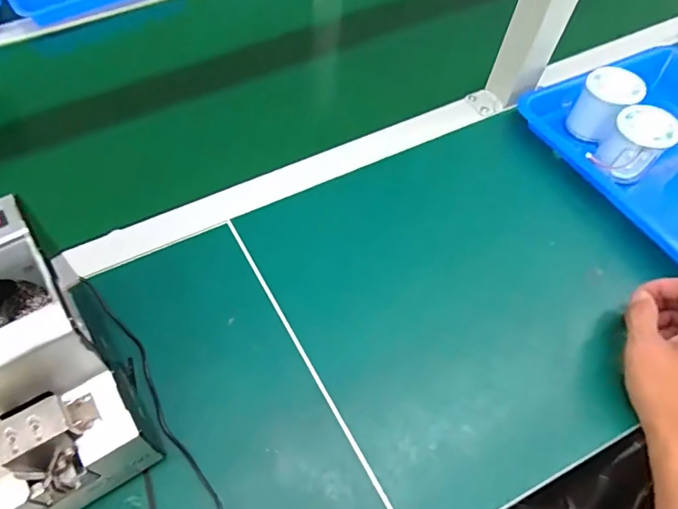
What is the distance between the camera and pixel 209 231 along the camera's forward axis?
0.490 metres

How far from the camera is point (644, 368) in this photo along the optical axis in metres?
0.394

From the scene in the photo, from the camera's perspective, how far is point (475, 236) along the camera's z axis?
0.534 metres

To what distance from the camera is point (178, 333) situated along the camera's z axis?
416 mm

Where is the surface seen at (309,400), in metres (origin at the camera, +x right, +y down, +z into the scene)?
(-0.026, 0.124, 0.394)

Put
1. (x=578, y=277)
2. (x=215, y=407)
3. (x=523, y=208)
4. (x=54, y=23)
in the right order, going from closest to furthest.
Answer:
(x=215, y=407) → (x=578, y=277) → (x=523, y=208) → (x=54, y=23)

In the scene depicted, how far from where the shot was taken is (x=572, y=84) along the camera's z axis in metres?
0.589

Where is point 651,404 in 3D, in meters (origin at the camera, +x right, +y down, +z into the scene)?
(0.233, 0.115, 0.387)

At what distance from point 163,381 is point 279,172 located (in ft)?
0.861

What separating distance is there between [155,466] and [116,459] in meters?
0.056

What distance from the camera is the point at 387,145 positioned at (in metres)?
0.577

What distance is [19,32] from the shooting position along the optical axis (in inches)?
26.80

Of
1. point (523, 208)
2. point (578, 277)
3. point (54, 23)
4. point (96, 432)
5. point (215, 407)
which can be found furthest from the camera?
point (54, 23)

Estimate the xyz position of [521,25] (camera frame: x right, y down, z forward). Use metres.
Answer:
(0.188, -0.241, 0.559)

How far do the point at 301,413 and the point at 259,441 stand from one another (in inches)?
1.62

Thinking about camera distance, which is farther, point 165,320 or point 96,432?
point 165,320

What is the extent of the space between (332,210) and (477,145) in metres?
0.190

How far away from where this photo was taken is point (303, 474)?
14.10 inches

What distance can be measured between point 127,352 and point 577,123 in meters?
0.535

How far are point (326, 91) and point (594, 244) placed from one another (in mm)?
390

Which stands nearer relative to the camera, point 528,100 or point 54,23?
point 528,100

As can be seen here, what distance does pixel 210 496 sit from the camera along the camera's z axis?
0.341 metres

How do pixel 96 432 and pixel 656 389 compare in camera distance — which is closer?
pixel 96 432
